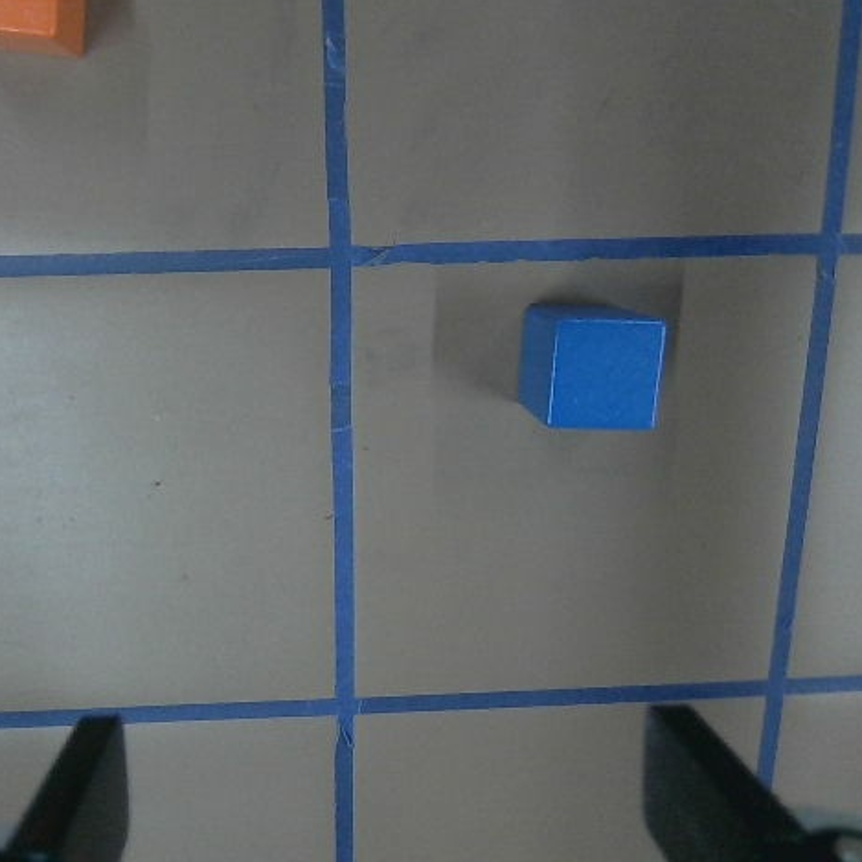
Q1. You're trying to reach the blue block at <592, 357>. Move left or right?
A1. Right.

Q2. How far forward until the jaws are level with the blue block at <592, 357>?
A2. Approx. 218 mm.

